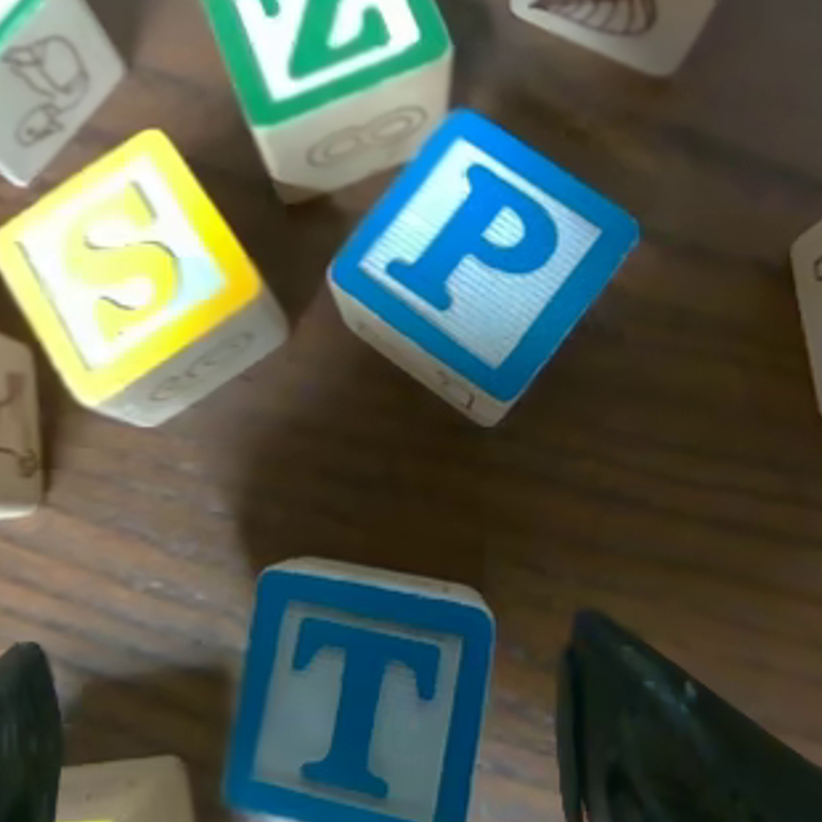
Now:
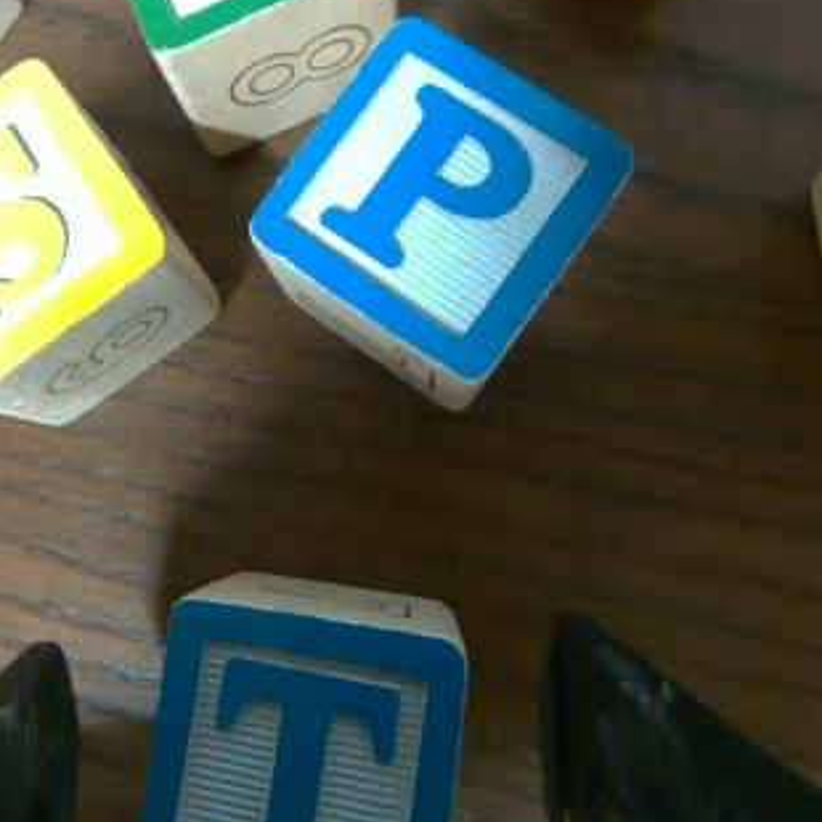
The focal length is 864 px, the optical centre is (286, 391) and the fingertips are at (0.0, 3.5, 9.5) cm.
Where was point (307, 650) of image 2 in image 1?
[366, 612]
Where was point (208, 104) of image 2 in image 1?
[288, 166]
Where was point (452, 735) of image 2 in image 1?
[481, 681]
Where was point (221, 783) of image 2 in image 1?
[296, 714]
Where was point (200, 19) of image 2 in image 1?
[291, 103]
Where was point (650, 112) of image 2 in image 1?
[660, 182]
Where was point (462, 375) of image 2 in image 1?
[497, 398]
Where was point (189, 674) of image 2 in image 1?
[272, 629]
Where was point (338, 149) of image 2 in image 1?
[401, 214]
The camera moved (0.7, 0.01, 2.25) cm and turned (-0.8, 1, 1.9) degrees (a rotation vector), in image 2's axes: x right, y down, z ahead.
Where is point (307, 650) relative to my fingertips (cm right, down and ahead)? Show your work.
Match in image 1: (366, 612)
Lens distortion: small
Without the rotation = (366, 612) rotated by (0.8, -1, -1.9) degrees = (358, 596)
Parallax in y = 596 - 650 = -54 px
Pixels from centre = 596 - 391 = 205 px
Depth = (focal length × move down - pixels from centre × move ahead) / parallax = (864 × 0.01 - 205 × 2.25) / (-54) = (8.64 - 461.25) / (-54) = -452.61 / (-54) = 8.4 cm
Right of the camera = (x - centre x) × depth / focal length = (307 - 286) × 8.4 / 864 = 0.2 cm
Down from the camera = (y - centre y) × depth / focal length = (650 - 391) × 8.4 / 864 = 2.5 cm
From the fingertips = (right, down, depth) - fingertips = (0.2, 2.5, 8.4) - (0.0, 3.5, 9.5) = (0.2, -1.0, -1.1) cm
Between the fingers? maybe
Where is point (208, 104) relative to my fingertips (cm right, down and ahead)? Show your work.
Match in image 1: (288, 166)
Lens distortion: small
Without the rotation = (288, 166) rotated by (0.8, -1, -1.9) degrees = (265, 153)
Parallax in x = 265 - 208 = 57 px
Pixels from centre = 265 - 286 = -21 px
Depth = (focal length × move right - pixels from centre × move ahead) / parallax = (864 × 0.7 - (-21) × 2.25) / 57 = (604.8 - (-47.25)) / 57 = 652.05 / 57 = 11.4 cm
Right of the camera = (x - centre x) × depth / focal length = (208 - 286) × 11.4 / 864 = -1.0 cm
Down from the camera = (y - centre y) × depth / focal length = (104 - 391) × 11.4 / 864 = -3.8 cm
From the fingertips = (right, down, depth) - fingertips = (-1.0, -3.8, 11.4) - (0.0, 3.5, 9.5) = (-1.0, -7.3, 1.9) cm
Between the fingers? no
